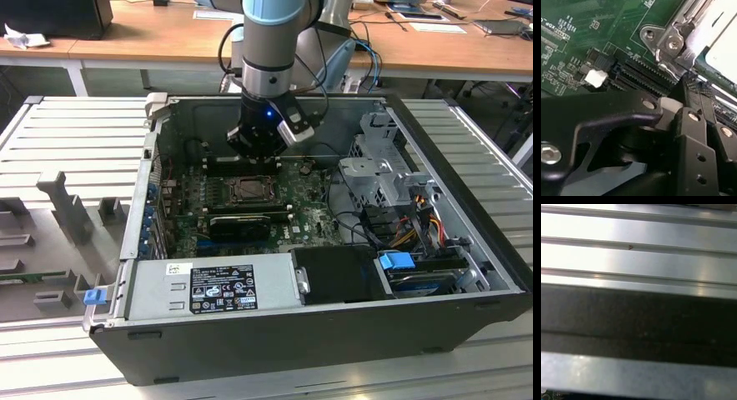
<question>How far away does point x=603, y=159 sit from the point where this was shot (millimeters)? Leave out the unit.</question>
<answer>107</answer>
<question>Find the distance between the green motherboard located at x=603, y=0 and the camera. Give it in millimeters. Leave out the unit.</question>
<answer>152</answer>
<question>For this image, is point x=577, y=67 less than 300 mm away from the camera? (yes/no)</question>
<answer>Yes</answer>
